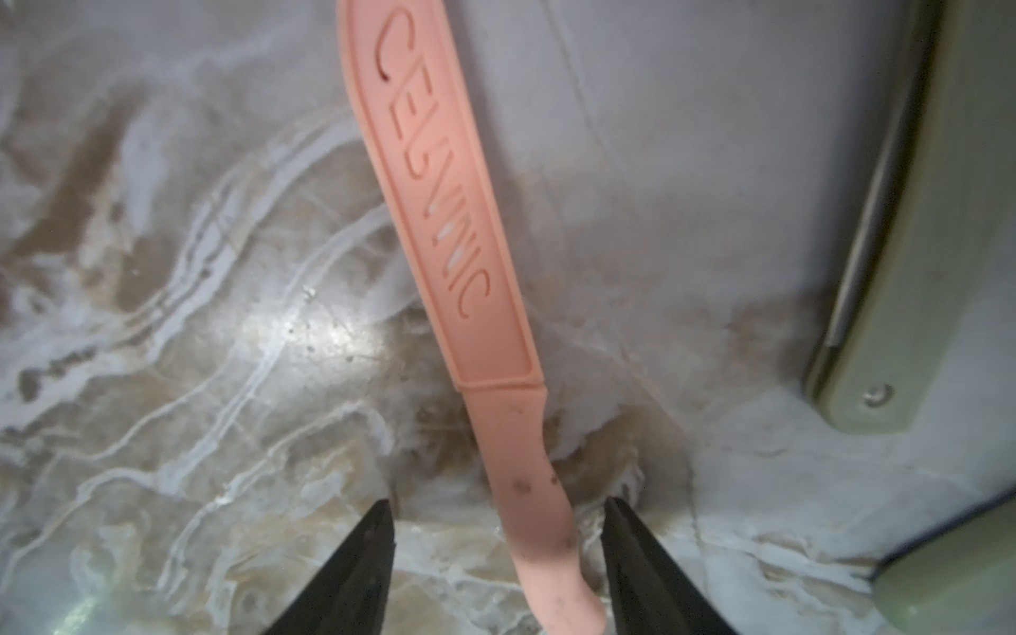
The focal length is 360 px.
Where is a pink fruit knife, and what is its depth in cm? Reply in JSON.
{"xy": [400, 60], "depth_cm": 5.9}
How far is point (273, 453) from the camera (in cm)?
9.0
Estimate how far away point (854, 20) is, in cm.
6.2
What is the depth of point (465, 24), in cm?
6.1
